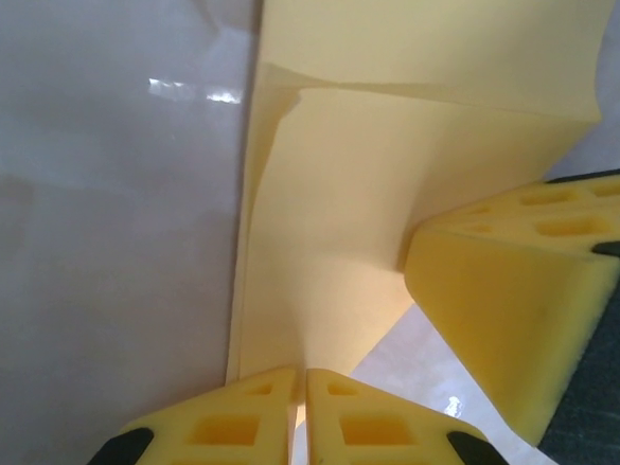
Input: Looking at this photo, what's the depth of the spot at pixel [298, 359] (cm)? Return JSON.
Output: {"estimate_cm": 9.1}
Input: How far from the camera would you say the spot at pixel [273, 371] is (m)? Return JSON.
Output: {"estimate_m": 0.086}
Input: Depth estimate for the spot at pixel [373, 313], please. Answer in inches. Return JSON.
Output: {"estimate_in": 3.9}
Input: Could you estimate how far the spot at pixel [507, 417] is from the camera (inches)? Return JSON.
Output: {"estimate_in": 2.6}
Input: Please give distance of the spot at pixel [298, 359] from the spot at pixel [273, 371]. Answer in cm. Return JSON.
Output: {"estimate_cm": 0.7}
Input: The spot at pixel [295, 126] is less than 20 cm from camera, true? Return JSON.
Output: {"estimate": true}
